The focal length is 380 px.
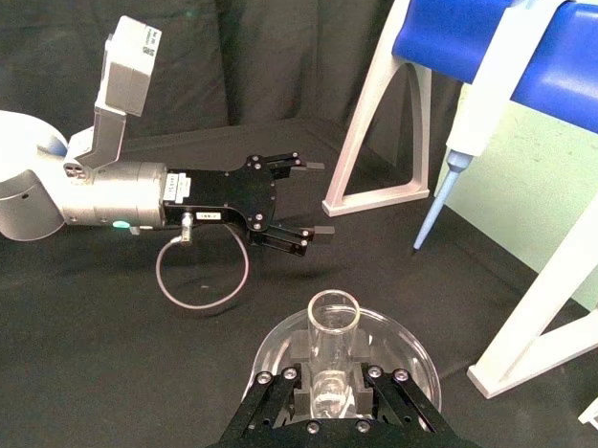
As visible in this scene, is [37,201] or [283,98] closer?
[37,201]

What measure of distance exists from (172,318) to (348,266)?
0.649ft

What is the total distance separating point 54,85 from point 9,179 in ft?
1.431

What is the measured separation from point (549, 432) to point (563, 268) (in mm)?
139

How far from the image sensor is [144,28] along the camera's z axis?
8.70 inches

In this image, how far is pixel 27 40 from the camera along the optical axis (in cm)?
56.7

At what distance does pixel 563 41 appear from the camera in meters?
0.256

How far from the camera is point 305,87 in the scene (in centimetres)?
76.3

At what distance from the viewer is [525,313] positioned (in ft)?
0.899

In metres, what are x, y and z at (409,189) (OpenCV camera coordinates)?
(0.163, -0.052, 0.558)

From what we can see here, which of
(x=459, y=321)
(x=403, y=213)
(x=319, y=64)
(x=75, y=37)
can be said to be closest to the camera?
(x=459, y=321)

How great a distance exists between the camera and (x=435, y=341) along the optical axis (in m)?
0.355

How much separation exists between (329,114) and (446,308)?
0.536 m

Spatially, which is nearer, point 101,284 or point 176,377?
point 176,377

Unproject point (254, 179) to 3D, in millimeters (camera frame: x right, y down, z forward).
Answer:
(-41, -41, 348)

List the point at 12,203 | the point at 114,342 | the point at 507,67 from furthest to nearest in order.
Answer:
the point at 114,342, the point at 12,203, the point at 507,67

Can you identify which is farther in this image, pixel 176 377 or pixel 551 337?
pixel 551 337

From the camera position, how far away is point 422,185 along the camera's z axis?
550 millimetres

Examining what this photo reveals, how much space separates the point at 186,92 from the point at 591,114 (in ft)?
2.007

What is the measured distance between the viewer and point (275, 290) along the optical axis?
39.8cm

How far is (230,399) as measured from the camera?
0.300 metres

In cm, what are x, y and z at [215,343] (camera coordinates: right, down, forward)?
(-7.6, 10.8, 34.2)

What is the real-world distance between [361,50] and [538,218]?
478mm
